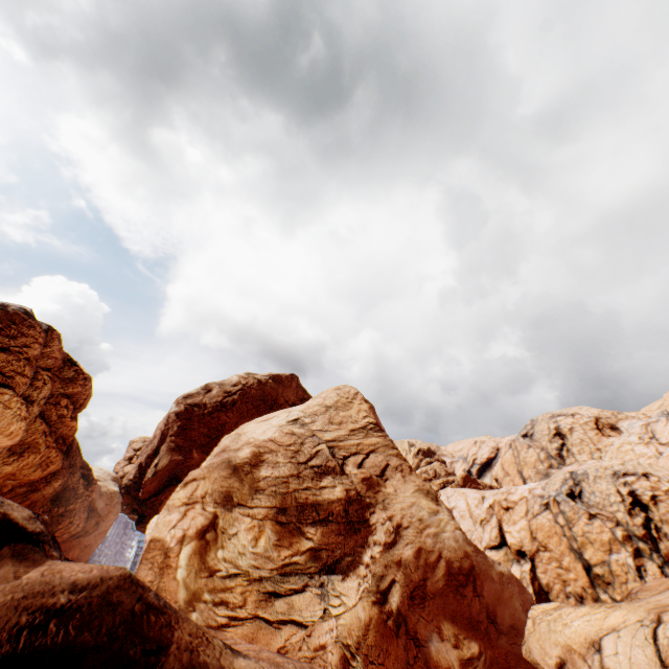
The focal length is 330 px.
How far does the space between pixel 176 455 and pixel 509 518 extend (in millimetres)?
44131

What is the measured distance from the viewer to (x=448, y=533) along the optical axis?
23.8m

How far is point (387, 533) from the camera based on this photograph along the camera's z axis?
23.7 metres

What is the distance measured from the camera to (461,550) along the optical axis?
22906 mm

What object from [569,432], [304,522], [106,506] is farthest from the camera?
[569,432]

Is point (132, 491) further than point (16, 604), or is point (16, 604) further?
point (132, 491)

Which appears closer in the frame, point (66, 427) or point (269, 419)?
point (66, 427)

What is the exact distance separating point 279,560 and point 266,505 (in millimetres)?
3676

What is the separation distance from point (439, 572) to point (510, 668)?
5.75 metres

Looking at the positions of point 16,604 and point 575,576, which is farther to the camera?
point 575,576

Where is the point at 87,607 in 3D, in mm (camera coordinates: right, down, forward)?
(-2948, 3259, 3988)

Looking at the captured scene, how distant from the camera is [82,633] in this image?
12.3 ft

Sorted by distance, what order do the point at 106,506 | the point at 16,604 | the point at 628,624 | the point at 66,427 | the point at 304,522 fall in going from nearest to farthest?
the point at 16,604 < the point at 628,624 < the point at 304,522 < the point at 66,427 < the point at 106,506

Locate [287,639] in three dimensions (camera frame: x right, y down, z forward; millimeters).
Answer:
(-2675, 17521, 19234)

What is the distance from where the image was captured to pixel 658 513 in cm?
3328

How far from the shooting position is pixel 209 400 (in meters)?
49.5

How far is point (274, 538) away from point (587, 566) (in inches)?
1307

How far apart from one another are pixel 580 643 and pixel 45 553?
17.7m

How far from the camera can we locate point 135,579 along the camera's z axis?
475 cm

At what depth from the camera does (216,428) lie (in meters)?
47.5

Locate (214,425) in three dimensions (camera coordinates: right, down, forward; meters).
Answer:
(-17.01, 13.00, 47.53)

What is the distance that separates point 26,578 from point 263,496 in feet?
75.2

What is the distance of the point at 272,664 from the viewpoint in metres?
5.48
